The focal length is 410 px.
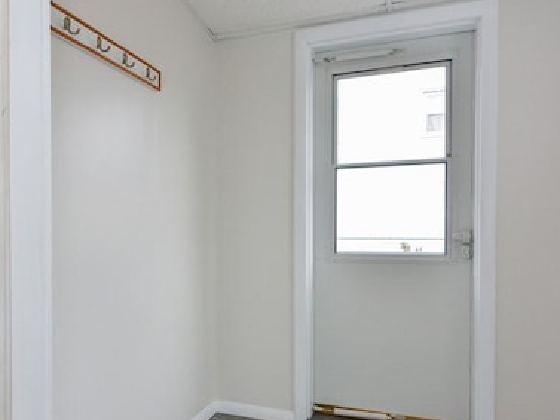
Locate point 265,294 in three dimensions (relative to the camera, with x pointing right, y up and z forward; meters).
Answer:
(-0.10, -0.50, 2.36)

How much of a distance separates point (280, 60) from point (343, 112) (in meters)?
0.47

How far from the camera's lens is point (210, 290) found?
2351 millimetres

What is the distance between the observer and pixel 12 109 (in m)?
0.65

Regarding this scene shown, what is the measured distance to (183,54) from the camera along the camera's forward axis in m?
2.15

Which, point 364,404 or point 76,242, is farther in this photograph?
point 364,404

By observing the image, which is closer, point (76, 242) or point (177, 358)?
point (76, 242)

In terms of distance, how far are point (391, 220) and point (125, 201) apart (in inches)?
58.2

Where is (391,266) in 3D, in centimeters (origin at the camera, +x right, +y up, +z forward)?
(60, -33, 237)

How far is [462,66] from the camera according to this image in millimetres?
2375

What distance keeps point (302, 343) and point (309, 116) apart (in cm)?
128

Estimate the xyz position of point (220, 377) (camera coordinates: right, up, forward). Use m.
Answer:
(-0.37, -1.02, 2.36)

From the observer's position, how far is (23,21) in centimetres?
68

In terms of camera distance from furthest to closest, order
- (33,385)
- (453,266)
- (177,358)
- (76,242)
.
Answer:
(453,266)
(177,358)
(76,242)
(33,385)

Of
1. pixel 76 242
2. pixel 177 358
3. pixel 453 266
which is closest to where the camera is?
pixel 76 242

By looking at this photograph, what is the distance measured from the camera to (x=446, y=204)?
7.69 feet

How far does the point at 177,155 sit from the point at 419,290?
1.48m

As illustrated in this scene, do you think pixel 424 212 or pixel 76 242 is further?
pixel 424 212

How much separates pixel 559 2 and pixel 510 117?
0.54m

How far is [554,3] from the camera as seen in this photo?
217cm

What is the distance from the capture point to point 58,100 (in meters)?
1.26

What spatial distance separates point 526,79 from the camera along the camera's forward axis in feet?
7.12

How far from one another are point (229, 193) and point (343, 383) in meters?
1.29
